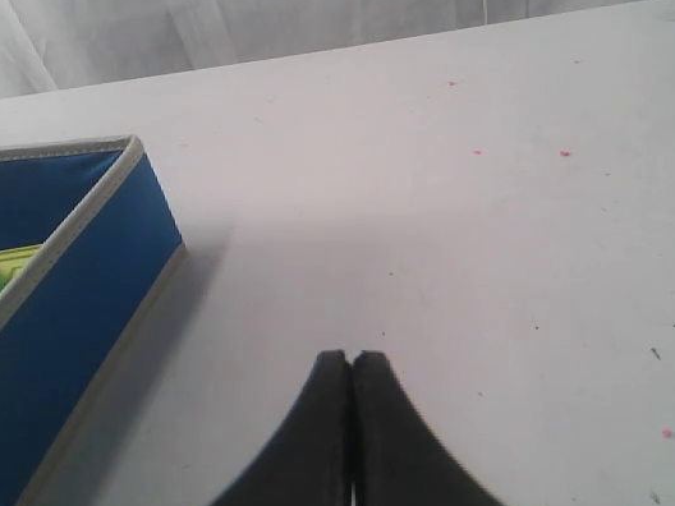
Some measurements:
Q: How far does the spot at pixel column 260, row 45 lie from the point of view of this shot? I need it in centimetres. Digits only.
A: 69.9
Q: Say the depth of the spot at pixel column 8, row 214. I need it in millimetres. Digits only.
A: 389
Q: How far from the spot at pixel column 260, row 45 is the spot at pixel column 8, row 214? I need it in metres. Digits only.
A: 0.390
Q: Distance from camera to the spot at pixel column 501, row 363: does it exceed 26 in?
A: No
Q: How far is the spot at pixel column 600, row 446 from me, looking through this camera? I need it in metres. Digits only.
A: 0.239
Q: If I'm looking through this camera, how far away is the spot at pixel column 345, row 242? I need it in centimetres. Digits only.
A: 37.4
